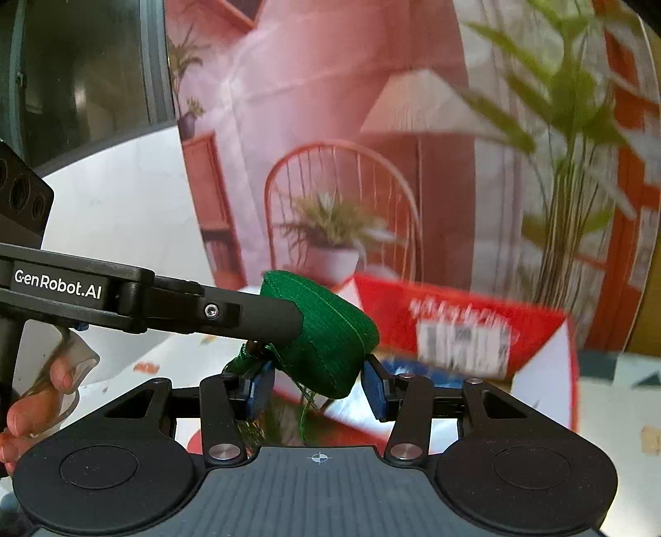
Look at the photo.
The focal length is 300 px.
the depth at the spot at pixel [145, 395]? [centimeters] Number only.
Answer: 7.6
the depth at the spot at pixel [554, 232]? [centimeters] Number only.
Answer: 42.6
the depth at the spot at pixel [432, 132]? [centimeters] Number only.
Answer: 48.2
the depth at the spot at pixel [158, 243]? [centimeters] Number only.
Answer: 112.0
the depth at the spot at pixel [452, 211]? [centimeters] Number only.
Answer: 53.5
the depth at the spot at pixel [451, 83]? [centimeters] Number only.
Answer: 41.2
